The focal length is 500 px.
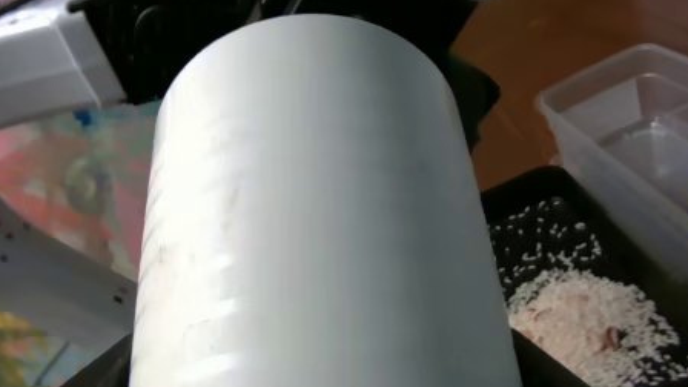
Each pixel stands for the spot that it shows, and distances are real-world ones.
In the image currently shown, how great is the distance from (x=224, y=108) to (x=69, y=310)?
335 millimetres

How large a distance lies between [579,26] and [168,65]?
77.4cm

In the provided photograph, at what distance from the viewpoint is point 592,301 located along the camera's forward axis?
45.9 cm

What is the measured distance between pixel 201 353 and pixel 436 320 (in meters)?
0.033

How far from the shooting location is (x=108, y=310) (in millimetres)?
368

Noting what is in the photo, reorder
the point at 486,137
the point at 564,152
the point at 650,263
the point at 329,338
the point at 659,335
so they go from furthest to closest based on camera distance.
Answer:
the point at 486,137 > the point at 564,152 > the point at 650,263 > the point at 659,335 > the point at 329,338

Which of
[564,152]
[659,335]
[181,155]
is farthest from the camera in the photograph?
[564,152]

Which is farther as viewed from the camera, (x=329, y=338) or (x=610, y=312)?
(x=610, y=312)

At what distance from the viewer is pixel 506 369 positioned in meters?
0.076

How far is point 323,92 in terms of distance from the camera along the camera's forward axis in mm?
83

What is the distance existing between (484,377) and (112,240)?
1.059 metres

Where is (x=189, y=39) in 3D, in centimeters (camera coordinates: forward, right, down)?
(23.0, -7.3, -7.3)

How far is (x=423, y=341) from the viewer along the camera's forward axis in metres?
0.069

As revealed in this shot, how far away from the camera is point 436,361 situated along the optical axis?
6.8 centimetres

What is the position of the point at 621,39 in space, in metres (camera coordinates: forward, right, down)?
(0.742, 0.400, -0.224)

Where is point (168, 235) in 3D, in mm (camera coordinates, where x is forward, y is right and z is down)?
(81, -29, 7)

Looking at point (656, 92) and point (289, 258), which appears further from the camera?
point (656, 92)

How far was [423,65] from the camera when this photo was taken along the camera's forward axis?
0.326 ft

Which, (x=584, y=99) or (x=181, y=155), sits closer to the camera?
(x=181, y=155)

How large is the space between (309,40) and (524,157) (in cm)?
60.6

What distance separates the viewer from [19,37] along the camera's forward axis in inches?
9.09

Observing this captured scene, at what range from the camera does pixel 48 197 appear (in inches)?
37.09

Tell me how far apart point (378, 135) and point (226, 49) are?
0.110 feet
